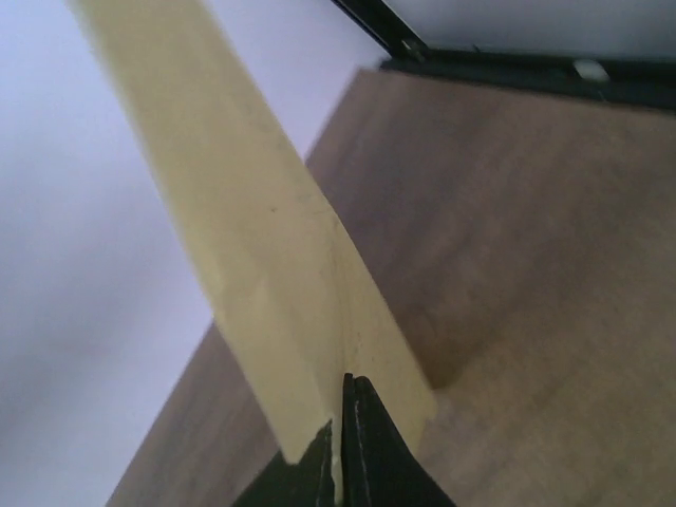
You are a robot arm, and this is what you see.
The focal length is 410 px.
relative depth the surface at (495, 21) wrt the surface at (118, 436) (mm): -263
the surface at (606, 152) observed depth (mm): 226
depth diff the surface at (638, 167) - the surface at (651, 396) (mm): 36
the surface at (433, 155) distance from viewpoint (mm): 340
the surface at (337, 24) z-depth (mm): 483
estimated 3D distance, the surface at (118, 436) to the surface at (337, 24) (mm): 652
